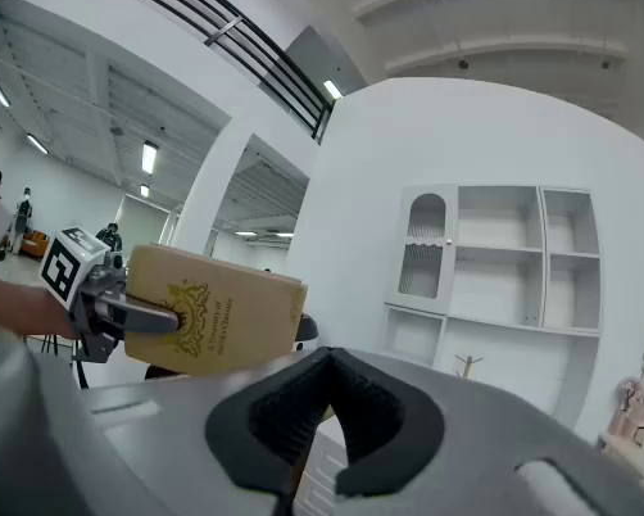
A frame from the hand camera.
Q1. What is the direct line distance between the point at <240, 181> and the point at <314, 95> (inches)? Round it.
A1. 63 in.

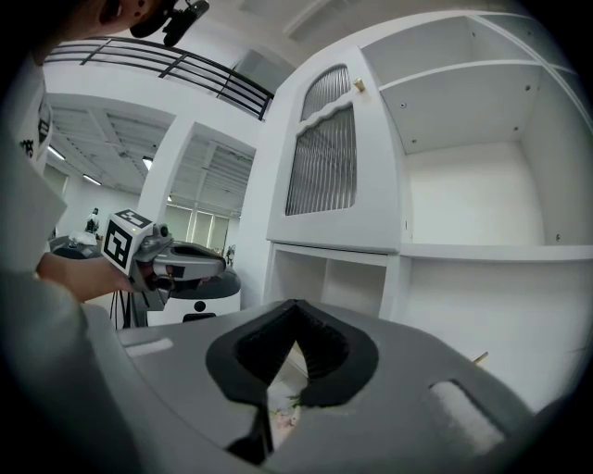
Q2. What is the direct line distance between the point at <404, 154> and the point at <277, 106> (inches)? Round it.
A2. 65 in.

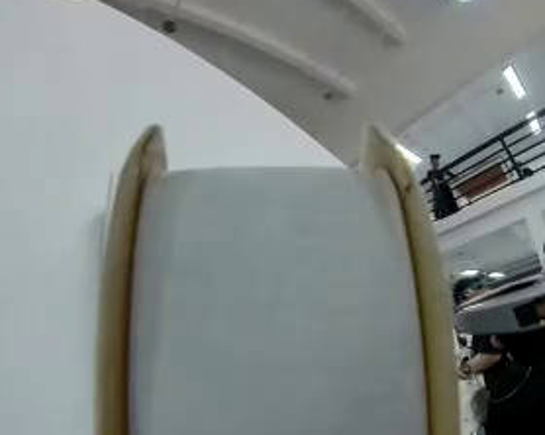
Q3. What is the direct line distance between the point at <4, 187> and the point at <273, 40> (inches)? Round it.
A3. 181 in.

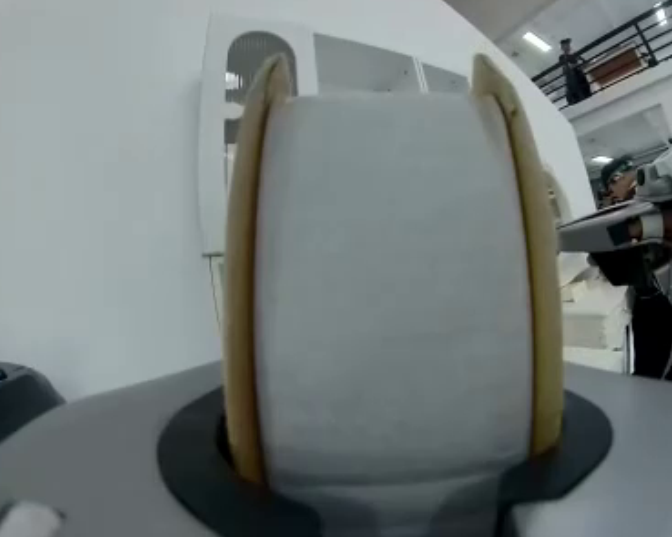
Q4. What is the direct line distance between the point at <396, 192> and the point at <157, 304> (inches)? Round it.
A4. 29 in.

